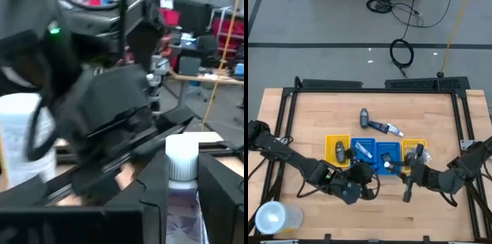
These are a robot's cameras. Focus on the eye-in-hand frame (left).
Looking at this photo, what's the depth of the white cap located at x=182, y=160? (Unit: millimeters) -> 96
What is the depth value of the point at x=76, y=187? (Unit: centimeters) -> 17.1
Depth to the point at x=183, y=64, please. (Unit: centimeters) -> 216.2
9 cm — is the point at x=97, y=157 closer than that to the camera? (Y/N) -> N
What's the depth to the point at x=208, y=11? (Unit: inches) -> 179.2
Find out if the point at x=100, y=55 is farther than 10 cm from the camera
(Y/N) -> Y
